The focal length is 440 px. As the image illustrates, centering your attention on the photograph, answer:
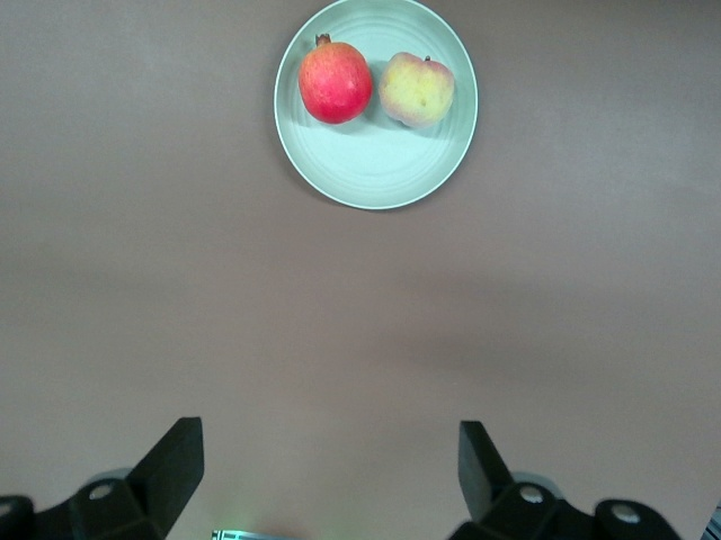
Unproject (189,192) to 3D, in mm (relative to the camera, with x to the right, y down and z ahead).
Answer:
(-206, -94, 516)

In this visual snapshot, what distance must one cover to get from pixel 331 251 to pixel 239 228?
0.115 m

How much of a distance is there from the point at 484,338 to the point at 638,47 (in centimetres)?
38.9

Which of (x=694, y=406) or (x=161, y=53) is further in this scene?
(x=694, y=406)

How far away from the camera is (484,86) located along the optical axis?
1.639 feet

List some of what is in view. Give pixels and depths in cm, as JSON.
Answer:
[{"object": "green plate", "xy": [372, 169], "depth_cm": 51.4}, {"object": "redder fruit", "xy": [335, 82], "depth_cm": 43.2}]

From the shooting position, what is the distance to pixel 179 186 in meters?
0.513

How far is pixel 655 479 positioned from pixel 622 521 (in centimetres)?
73.3

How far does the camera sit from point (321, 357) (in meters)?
0.578

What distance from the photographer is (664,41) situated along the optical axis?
496 mm

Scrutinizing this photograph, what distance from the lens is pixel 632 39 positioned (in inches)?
19.46

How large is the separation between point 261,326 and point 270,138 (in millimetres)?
234

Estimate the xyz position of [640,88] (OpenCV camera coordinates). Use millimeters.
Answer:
(326, -216, 508)

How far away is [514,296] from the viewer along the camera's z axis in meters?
0.568

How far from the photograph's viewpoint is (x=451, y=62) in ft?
1.580

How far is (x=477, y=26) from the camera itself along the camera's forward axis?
48.4cm

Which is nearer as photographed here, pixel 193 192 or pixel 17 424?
pixel 193 192
